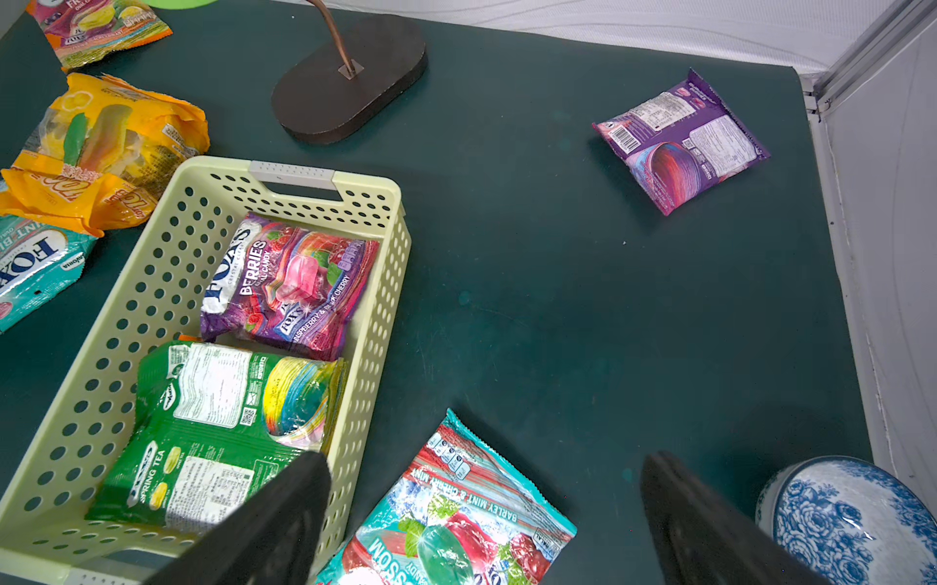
Suppose the arm on whichever side of the frame is closer handles the blue-patterned bowl near column 844, row 516. Is that the left-side arm? -> no
If the pale yellow-green basket near column 151, row 279 were knocked straight sideways toward the closer of the photo's left and right edges, which edge would it head for, right or left? -> left
